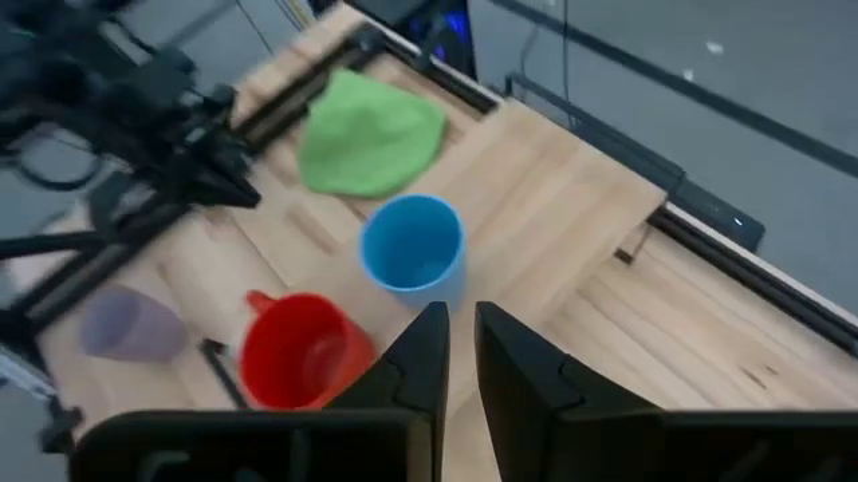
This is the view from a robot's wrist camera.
**Tell me how much farther the gripper must advance to line up with the light-blue cup.
Options: 0.063 m | 0.123 m | 0.032 m | 0.241 m**
0.241 m

**On which side, left or right, of the fingers is the light-blue cup?
Options: right | left**
left

